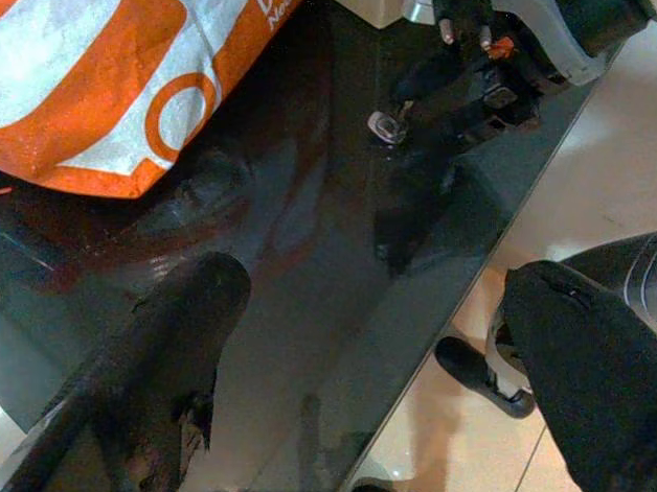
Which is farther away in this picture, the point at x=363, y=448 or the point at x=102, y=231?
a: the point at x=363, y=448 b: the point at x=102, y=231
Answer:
b
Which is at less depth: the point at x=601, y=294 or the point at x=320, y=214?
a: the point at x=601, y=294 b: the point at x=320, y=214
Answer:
a
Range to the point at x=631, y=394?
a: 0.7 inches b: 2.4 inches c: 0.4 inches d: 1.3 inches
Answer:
b
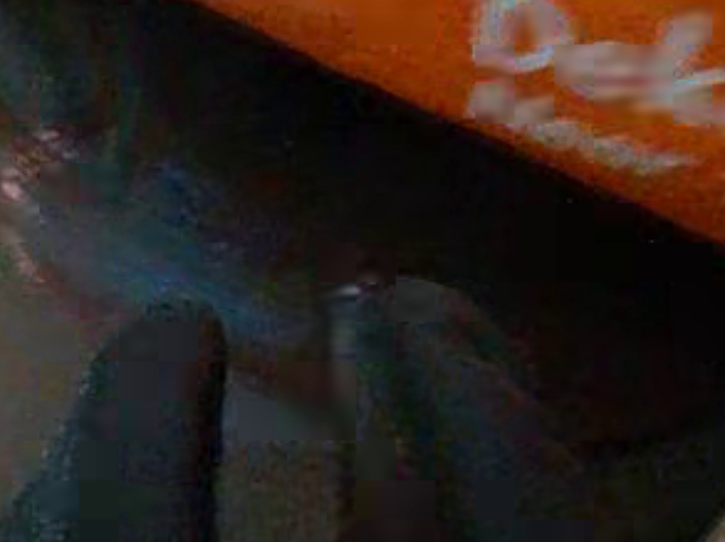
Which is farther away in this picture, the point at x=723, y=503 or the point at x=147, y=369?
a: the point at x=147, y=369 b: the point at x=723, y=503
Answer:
b
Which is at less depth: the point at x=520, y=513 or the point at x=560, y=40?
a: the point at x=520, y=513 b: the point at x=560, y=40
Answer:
a
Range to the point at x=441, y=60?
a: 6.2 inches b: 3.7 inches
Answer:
a
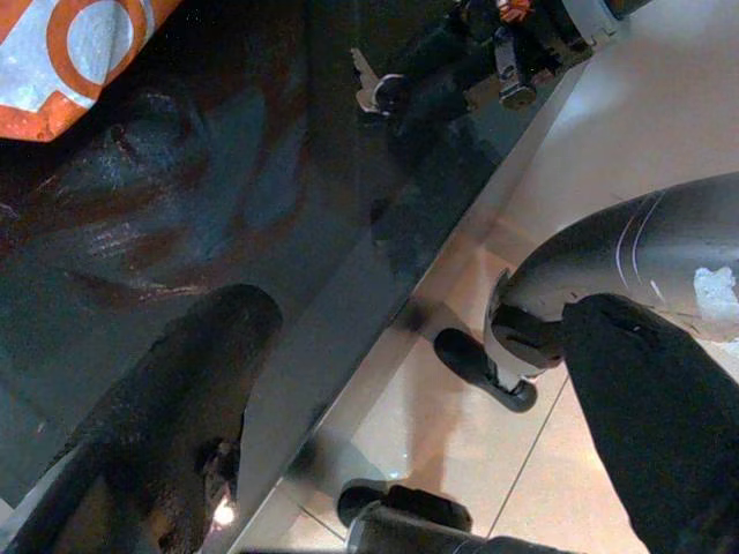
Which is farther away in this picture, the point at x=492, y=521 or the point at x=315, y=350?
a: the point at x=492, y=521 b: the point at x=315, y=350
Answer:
a
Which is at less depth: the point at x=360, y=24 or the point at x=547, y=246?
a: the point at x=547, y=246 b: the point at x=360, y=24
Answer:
b
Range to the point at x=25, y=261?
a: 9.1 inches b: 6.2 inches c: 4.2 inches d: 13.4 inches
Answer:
a
